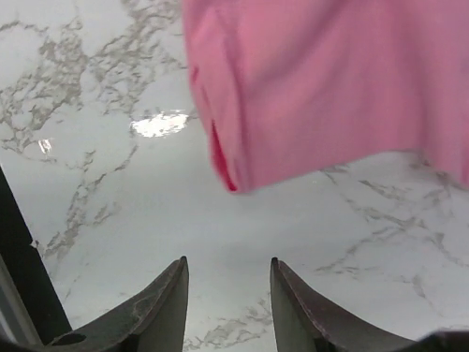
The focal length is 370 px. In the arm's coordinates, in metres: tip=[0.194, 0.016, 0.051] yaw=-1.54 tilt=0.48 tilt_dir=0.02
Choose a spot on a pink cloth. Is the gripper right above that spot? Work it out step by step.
Pink cloth: at (307, 84)
Going straight down, the gripper lands at: (227, 231)
Gap right in the picture ~ 0.036 m
Gap up in the picture ~ 0.072 m
Picture right, in the arm's axes = (cos(yaw), sin(yaw)) = (cos(-1.54), sin(-1.54)) = (0.031, -1.000)
Picture up, in the arm's axes = (-sin(yaw), cos(yaw)) = (1.000, 0.031)
Move = gap right * picture right + gap up * picture up = 0.036 * (0.031, -1.000) + 0.072 * (1.000, 0.031) = (0.073, -0.034) m
Target = tip + move = (0.194, 0.016) + (0.073, -0.034) = (0.267, -0.018) m
Distance to move = sqrt(0.073**2 + (-0.034)**2) = 0.081 m
Lined up (within 0.02 m)? 0.081 >= 0.02, so no
